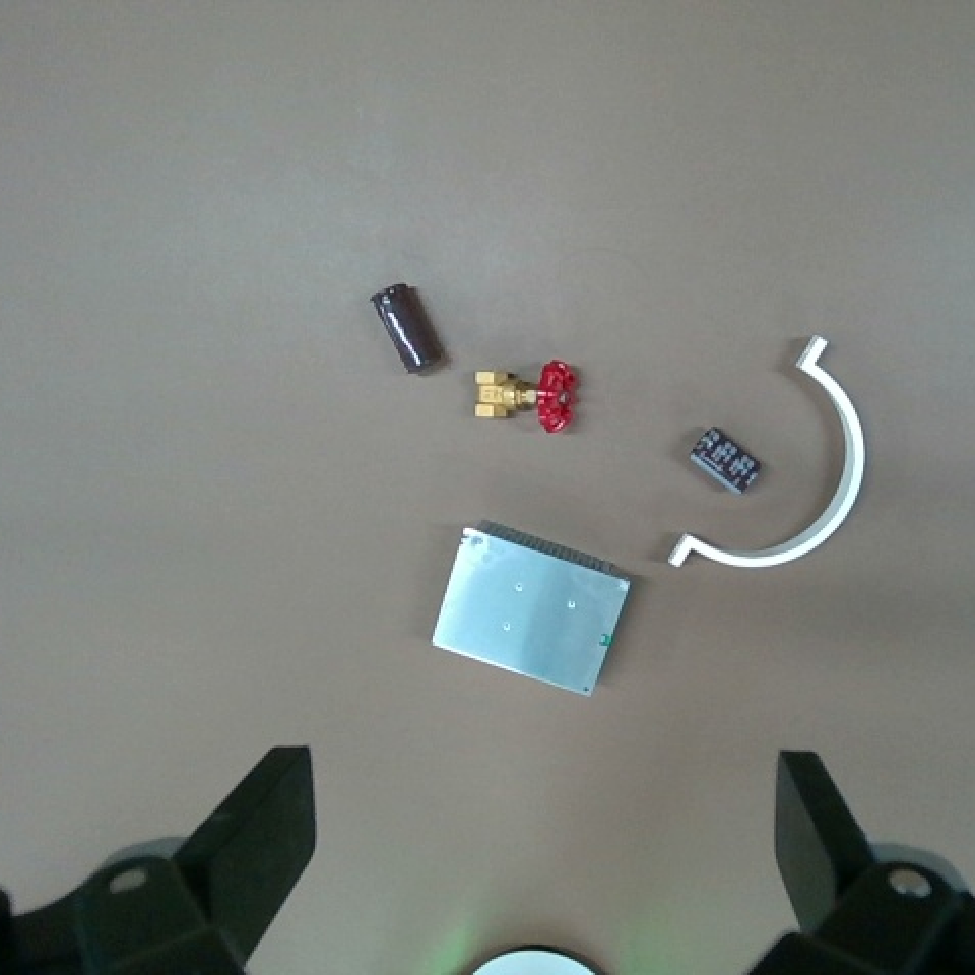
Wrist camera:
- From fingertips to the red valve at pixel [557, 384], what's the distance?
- Roughly 42.2 cm.
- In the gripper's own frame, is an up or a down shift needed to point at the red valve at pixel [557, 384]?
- Up.
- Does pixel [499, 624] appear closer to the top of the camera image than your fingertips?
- Yes.
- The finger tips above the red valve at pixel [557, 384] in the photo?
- No.
